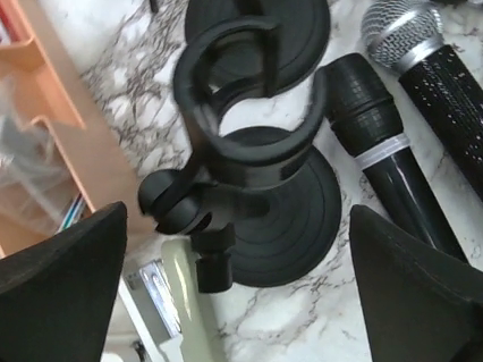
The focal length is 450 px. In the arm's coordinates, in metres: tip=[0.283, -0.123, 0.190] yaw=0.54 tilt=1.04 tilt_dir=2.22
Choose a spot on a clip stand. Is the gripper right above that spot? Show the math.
Clip stand: pixel (255, 199)
Going straight down, the gripper lands at: (291, 222)
Offset right in the image ≈ -0.021 m
Offset up in the image ≈ 0.015 m
Image right, in the arm's axes = (cos(yaw), sin(yaw)) = (cos(0.54), sin(0.54)) = (0.858, 0.514)
Image up, in the arm's axes = (-sin(yaw), cos(yaw)) = (-0.514, 0.858)
Move = offset right * image right + offset up * image up = -0.021 * (0.858, 0.514) + 0.015 * (-0.514, 0.858) = (-0.026, 0.002) m
New position = tip + move = (0.283, -0.123) + (-0.026, 0.002) = (0.257, -0.121) m
Length of the move = sqrt((-0.026)^2 + 0.002^2) = 0.026 m
Lined up (within 0.02 m)? 0.026 >= 0.02, so no
